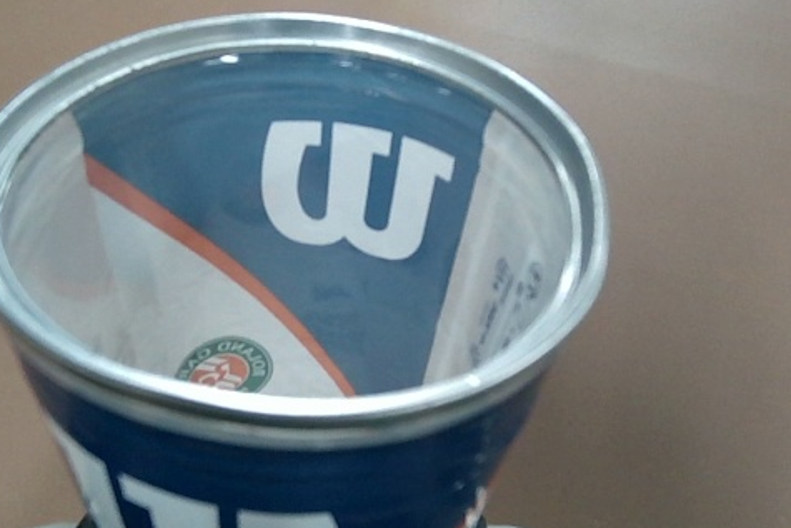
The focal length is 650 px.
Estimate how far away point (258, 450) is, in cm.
6.6
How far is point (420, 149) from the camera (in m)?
0.125
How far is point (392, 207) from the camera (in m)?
0.133
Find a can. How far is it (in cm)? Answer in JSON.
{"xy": [285, 252], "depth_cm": 14.5}
